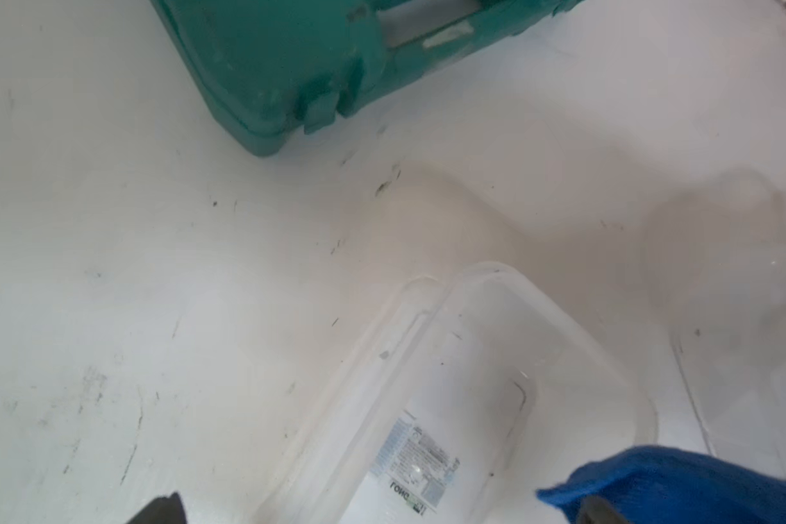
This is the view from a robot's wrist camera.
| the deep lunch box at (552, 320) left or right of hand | right |
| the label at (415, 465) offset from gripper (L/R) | right by 0.7 inches |
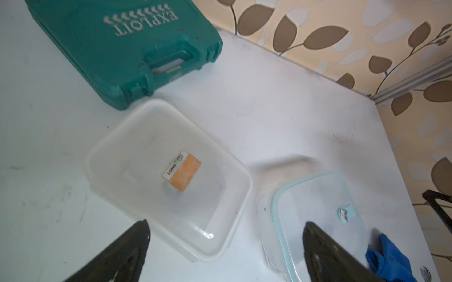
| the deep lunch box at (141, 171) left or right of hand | left |
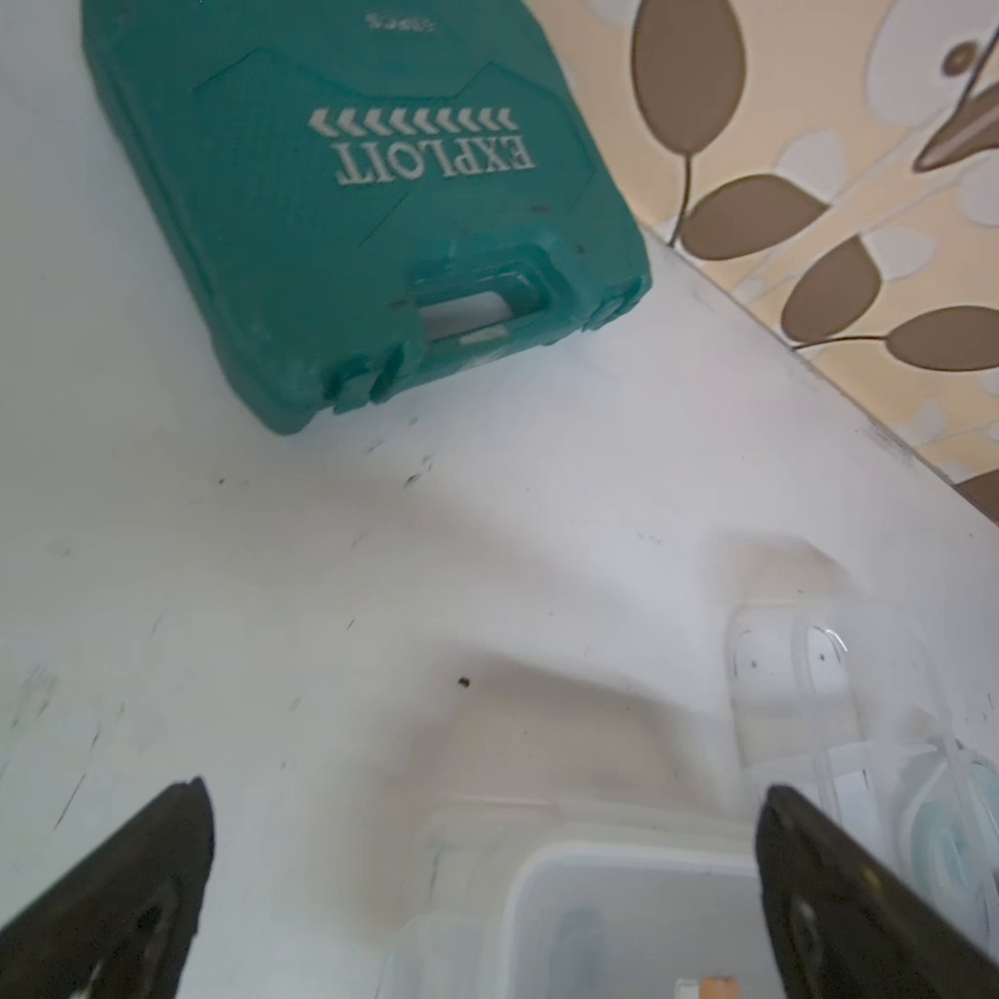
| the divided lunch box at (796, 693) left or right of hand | right |
